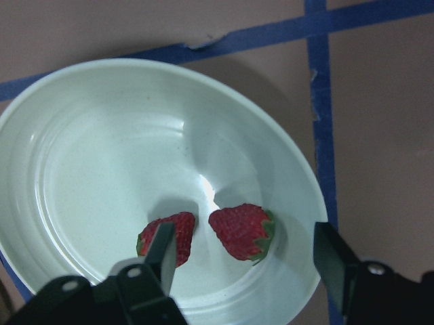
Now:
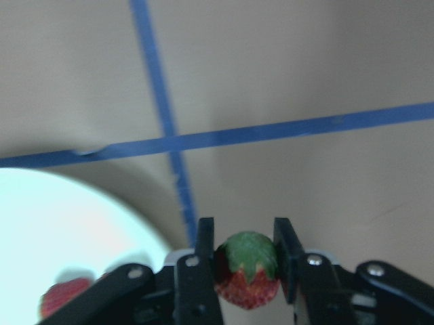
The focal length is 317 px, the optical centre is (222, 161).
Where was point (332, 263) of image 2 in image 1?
on the gripper
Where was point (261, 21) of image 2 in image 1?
out of view
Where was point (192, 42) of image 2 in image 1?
out of view
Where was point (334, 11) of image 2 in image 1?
out of view
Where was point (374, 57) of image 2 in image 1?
out of view
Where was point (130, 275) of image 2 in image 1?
on the gripper
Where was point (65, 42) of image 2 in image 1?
out of view
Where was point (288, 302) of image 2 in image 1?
on the gripper
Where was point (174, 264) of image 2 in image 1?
on the gripper
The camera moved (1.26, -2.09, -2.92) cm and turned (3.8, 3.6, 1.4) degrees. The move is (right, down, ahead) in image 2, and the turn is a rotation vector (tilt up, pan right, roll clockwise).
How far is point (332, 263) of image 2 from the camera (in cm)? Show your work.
Match in image 1: it moves with the camera, so can't triangulate
Depth by eye ≈ 11.1 cm
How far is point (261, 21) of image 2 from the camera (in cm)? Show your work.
Match in image 1: out of view, so can't triangulate
Depth by eye ≈ 17.0 cm
